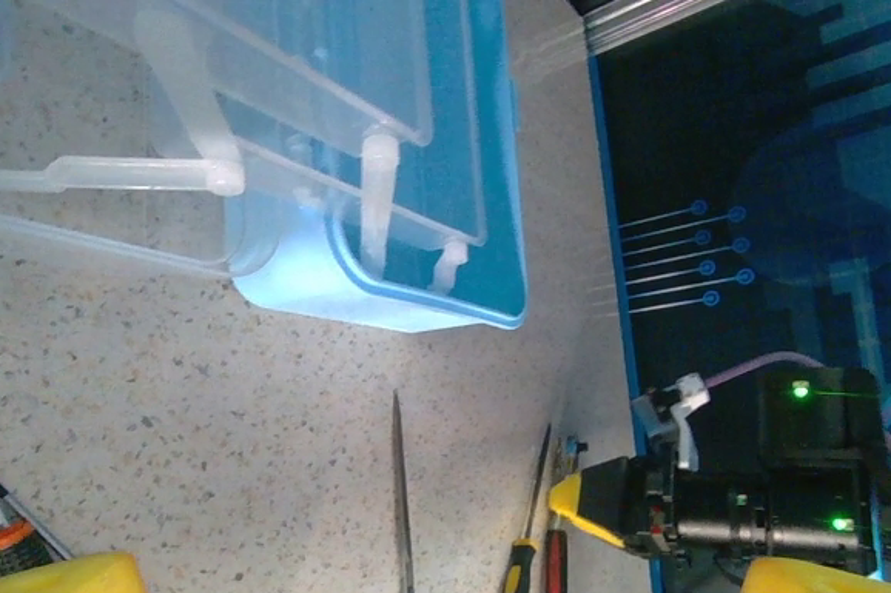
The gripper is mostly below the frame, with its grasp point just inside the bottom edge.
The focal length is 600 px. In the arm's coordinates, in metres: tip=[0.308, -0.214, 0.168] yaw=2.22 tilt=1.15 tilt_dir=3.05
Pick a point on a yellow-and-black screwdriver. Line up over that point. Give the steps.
Yellow-and-black screwdriver: pixel (524, 539)
Going straight down, the gripper lands at: (26, 557)
Offset right in the image ≈ 0.318 m
Offset up in the image ≈ 0.004 m
Image right, in the arm's axes = (cos(yaw), sin(yaw)) = (cos(2.22), sin(2.22)) = (-0.605, 0.797)
Image up, in the arm's axes = (-sin(yaw), cos(yaw)) = (-0.797, -0.605)
Move = offset right × image right + offset up × image up = 0.318 × (-0.605, 0.797) + 0.004 × (-0.797, -0.605) = (-0.196, 0.251) m
New position = tip + move = (0.308, -0.214) + (-0.196, 0.251) = (0.112, 0.037) m
Distance to move = √((-0.196)² + 0.251²) = 0.318 m
Already lined up (within 0.02 m)? 0.318 ≥ 0.02, so no
